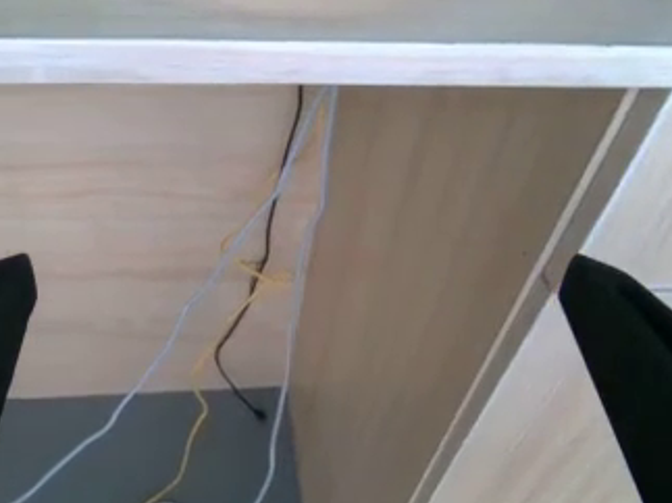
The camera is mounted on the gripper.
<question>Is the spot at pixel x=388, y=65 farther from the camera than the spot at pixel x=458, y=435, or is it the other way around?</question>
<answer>spot at pixel x=458, y=435</answer>
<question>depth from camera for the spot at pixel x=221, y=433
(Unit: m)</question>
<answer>1.30</answer>
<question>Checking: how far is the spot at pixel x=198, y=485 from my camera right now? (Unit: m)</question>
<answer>1.23</answer>
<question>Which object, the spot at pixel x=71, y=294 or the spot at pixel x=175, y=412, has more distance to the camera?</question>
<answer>spot at pixel x=175, y=412</answer>
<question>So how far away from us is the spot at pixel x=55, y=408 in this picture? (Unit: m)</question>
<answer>1.29</answer>
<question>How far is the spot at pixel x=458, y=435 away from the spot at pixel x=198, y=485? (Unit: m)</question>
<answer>0.79</answer>
